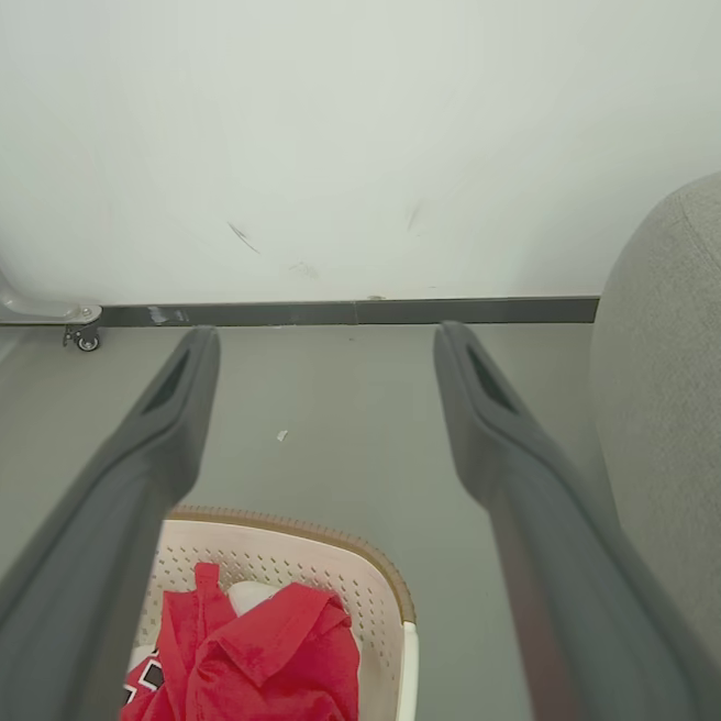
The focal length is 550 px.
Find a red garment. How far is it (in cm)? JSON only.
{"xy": [265, 664], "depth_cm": 39.5}
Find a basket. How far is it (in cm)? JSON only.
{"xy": [265, 548], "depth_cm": 45.9}
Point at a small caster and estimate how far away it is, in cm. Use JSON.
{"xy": [89, 334], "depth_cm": 92.6}
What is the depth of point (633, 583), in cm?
6.0
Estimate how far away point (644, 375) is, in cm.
37.4
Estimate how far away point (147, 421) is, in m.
0.085
